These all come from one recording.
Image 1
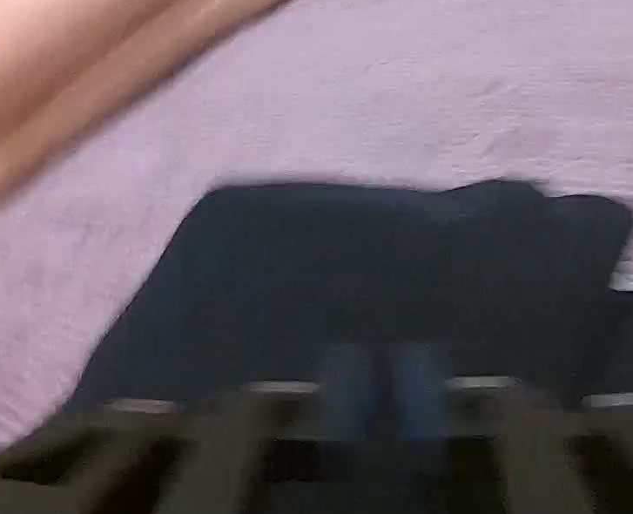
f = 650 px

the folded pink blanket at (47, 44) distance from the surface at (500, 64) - 19 inches
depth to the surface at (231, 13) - 33 inches
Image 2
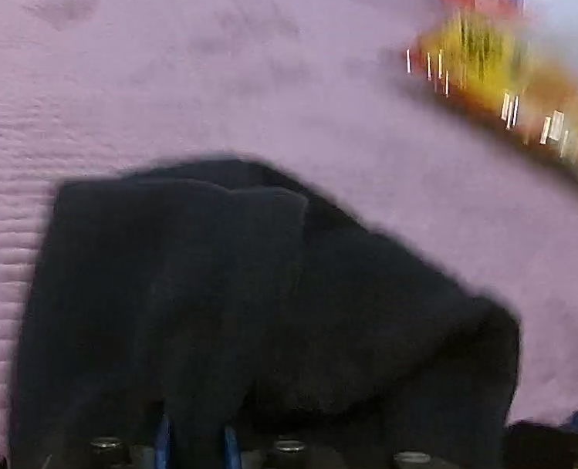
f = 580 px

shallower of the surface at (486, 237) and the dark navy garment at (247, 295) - the dark navy garment at (247, 295)
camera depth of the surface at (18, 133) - 11 inches
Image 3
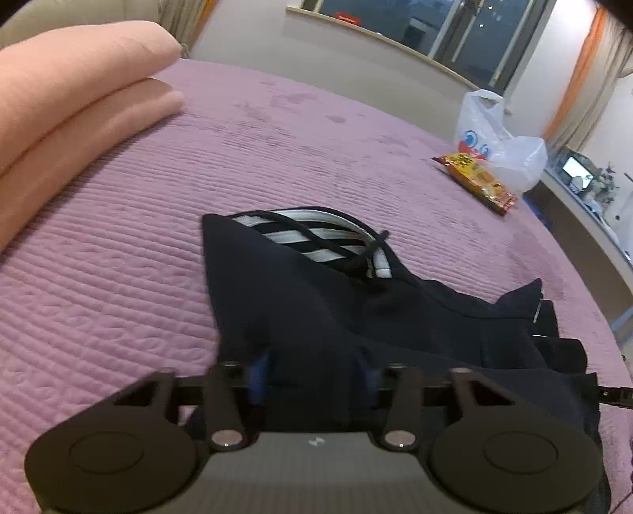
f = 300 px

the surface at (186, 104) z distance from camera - 21 inches
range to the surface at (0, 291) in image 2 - 8 inches
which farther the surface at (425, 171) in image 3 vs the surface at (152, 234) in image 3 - the surface at (425, 171) in image 3
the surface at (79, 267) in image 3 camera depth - 8 inches
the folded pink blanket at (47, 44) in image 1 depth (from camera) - 25 inches
